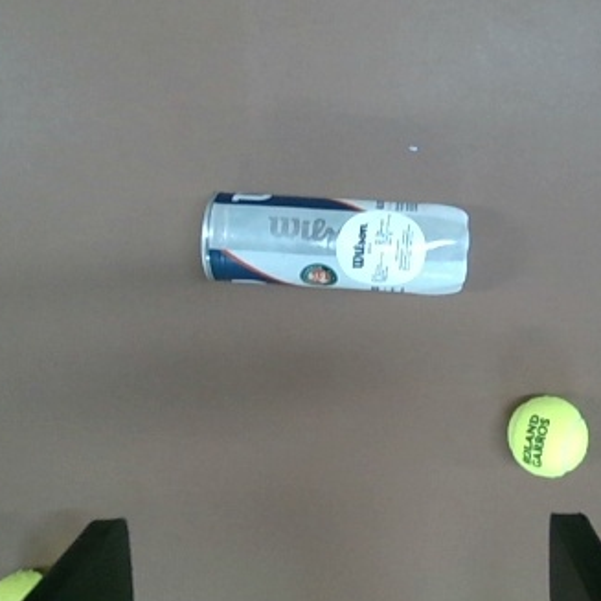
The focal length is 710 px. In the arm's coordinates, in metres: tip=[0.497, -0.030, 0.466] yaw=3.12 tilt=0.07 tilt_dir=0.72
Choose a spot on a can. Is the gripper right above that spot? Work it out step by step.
Can: pixel (260, 238)
Where the gripper would land: (396, 259)
Offset right in the image ≈ -0.107 m
Offset up in the image ≈ 0.018 m
Image right, in the arm's axes = (cos(yaw), sin(yaw)) = (cos(3.12), sin(3.12)) = (-1.000, 0.022)
Image up, in the arm's axes = (-sin(yaw), cos(yaw)) = (-0.022, -1.000)
Move = offset right × image right + offset up × image up = -0.107 × (-1.000, 0.022) + 0.018 × (-0.022, -1.000) = (0.107, -0.020) m
Target = tip + move = (0.497, -0.030) + (0.107, -0.020) = (0.604, -0.050) m
Length of the move = √(0.107² + (-0.020)²) = 0.109 m
Lined up (within 0.02 m)? 0.109 ≥ 0.02, so no
